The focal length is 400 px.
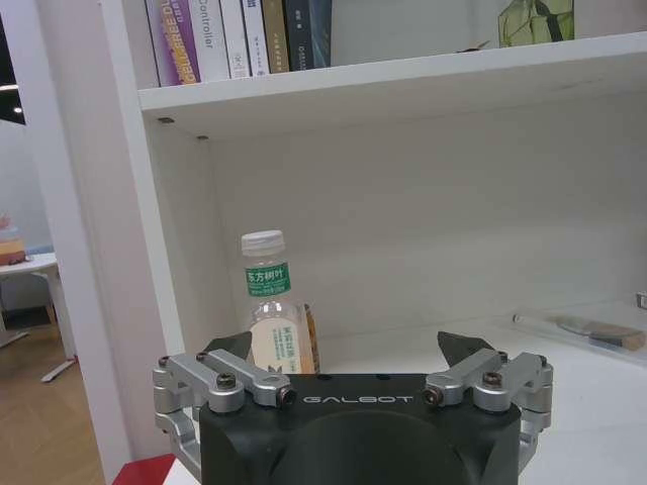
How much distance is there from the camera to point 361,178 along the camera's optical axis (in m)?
0.612

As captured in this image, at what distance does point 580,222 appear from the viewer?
2.089 feet

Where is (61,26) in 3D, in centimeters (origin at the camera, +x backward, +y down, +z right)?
(-57.0, -32.1, -38.1)

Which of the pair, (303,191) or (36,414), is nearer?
(303,191)

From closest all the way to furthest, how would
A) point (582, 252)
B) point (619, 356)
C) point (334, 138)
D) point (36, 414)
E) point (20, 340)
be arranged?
point (619, 356) → point (334, 138) → point (582, 252) → point (36, 414) → point (20, 340)

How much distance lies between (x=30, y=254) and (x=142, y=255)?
396.4cm

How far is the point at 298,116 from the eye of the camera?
1.576 ft

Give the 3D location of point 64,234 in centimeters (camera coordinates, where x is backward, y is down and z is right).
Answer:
(-60.4, -2.1, -39.9)

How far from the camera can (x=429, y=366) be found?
51.2cm

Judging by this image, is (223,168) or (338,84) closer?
(338,84)

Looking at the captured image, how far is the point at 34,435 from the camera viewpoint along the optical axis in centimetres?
183.0

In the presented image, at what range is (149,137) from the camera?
0.369 metres

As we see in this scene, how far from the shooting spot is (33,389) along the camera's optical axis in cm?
231.6

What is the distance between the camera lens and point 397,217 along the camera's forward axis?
62.3 cm

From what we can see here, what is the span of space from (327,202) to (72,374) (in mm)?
2568

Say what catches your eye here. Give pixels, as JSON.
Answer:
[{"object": "small clear bottle", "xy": [273, 314]}]

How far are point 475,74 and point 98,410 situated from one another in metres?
0.719

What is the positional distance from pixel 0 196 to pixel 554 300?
4744 millimetres
